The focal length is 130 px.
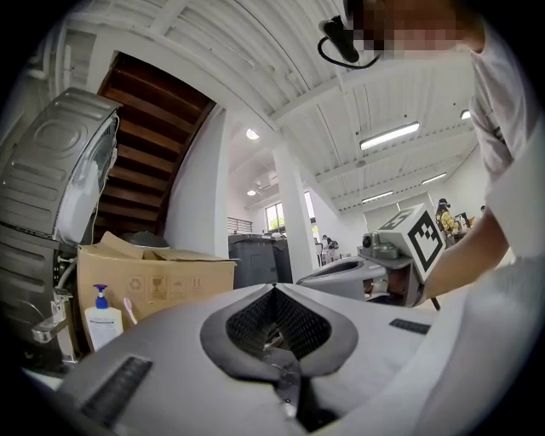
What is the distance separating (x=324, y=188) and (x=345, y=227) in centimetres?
246.4

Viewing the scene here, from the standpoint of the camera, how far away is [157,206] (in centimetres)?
152.1

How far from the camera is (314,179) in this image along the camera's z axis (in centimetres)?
291.2

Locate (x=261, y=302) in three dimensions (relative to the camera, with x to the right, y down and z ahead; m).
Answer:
(-0.008, 0.061, 0.082)

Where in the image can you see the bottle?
(103,324)

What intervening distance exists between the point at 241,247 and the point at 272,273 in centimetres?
43.0

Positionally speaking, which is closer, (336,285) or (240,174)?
(336,285)

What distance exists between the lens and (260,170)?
10.254 ft

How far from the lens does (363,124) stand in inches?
65.81

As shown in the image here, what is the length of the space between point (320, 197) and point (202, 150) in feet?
10.810

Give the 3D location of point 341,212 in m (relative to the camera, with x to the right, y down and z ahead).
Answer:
(2.988, -0.218, 5.183)

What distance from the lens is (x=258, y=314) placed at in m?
0.076

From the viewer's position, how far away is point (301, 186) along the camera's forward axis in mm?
1627

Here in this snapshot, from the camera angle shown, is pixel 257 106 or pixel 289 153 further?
pixel 289 153

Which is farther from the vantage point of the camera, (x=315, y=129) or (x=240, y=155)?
(x=240, y=155)

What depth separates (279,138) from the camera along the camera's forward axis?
1684 millimetres

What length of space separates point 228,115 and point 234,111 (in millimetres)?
117

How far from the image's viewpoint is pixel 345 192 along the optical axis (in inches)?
160.26
